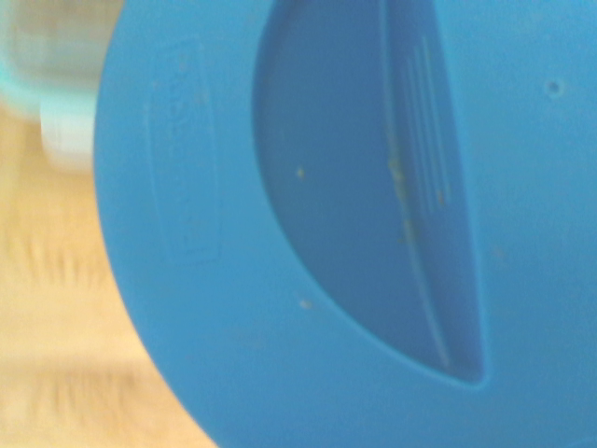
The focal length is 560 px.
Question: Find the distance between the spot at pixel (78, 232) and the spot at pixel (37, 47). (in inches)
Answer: 4.8 in

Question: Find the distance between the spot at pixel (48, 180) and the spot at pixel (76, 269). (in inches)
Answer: 2.5 in

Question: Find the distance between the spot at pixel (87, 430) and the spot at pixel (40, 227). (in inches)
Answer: 5.4 in

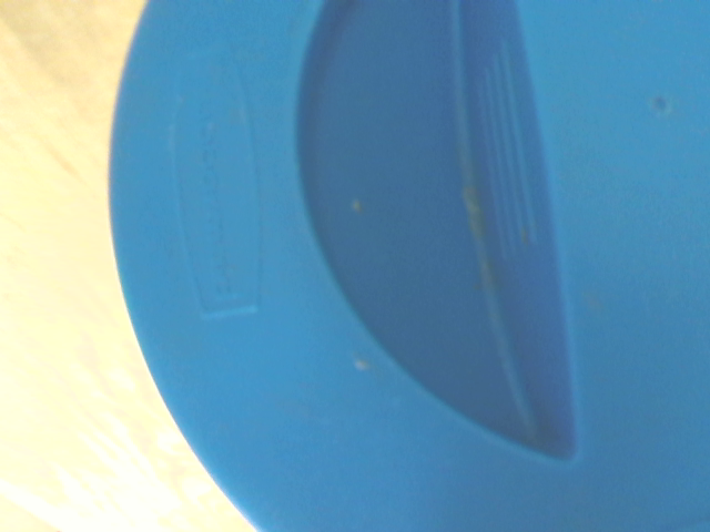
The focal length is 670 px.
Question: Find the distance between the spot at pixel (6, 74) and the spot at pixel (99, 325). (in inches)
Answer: 6.1 in

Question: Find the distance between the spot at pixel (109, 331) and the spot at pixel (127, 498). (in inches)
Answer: 6.7 in

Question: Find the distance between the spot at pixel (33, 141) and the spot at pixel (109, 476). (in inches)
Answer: 10.5 in

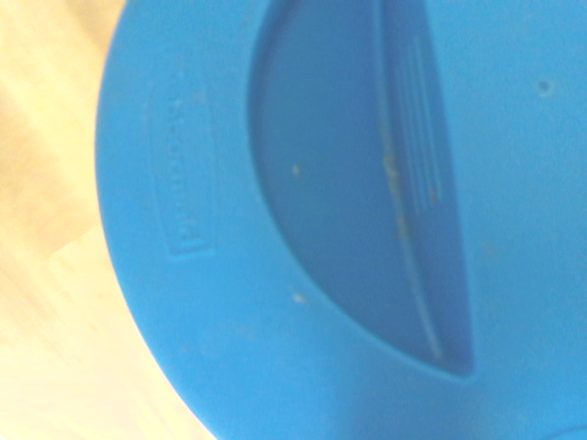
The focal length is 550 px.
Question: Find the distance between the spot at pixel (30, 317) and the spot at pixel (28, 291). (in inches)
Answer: 0.8 in

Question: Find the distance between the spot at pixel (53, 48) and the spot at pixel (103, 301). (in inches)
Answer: 6.5 in

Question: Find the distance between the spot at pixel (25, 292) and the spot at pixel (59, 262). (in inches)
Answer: 1.2 in

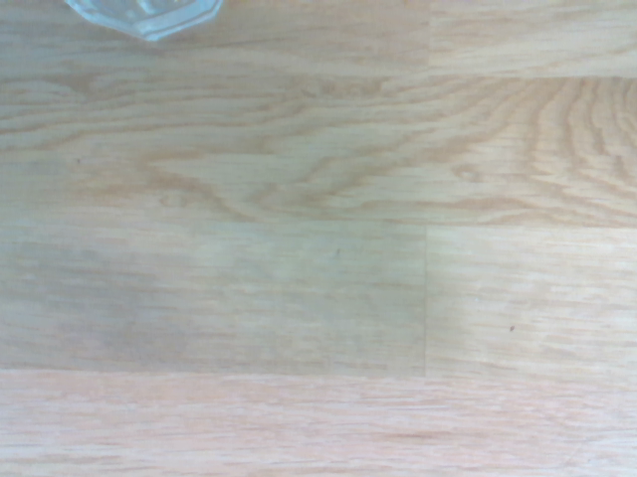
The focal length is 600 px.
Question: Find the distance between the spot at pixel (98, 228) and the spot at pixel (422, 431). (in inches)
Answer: 5.0 in

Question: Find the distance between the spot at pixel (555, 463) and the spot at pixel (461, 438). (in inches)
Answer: 1.2 in

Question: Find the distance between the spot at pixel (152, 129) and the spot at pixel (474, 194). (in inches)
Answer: 4.4 in

